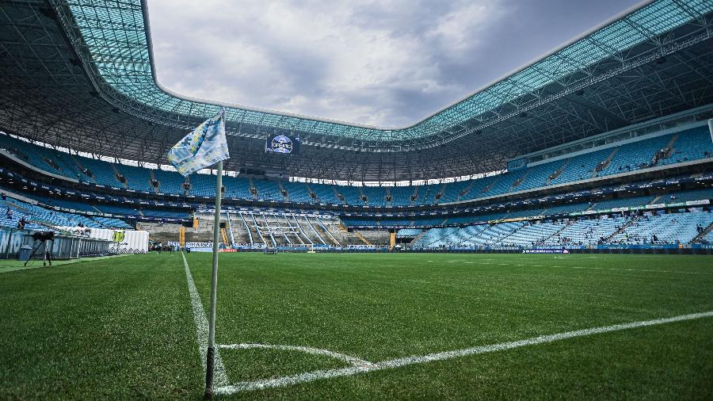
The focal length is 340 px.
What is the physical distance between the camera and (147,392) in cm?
231

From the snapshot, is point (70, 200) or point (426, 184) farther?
point (426, 184)

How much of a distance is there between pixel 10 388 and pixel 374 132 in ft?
182

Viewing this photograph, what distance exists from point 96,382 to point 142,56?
116 ft

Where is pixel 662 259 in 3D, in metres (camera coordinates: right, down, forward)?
(18.24, 3.52, 20.52)

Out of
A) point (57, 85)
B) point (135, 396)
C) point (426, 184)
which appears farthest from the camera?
point (426, 184)

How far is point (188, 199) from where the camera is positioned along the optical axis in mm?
61844

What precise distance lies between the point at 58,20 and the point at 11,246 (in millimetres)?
15080

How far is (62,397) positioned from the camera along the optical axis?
7.20 feet

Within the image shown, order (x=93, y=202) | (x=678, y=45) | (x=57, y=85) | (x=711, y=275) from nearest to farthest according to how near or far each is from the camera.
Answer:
(x=711, y=275), (x=678, y=45), (x=57, y=85), (x=93, y=202)

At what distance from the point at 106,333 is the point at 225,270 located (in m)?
9.85

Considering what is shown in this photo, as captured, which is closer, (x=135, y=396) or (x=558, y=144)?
(x=135, y=396)

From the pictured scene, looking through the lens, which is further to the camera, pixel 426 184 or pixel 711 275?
pixel 426 184

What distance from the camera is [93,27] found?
1007 inches

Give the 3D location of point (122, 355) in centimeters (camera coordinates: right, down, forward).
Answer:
(-209, 138, 308)

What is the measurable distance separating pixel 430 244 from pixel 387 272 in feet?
166

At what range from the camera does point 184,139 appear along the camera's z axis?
3371 mm

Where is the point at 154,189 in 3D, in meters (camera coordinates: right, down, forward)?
(-34.44, -1.95, 58.59)

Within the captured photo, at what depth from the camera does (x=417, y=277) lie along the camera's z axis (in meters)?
10.6

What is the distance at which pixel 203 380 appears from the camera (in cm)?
252

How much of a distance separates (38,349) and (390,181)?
75.7 m

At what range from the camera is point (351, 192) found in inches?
2982

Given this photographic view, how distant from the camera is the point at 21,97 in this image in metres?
36.3
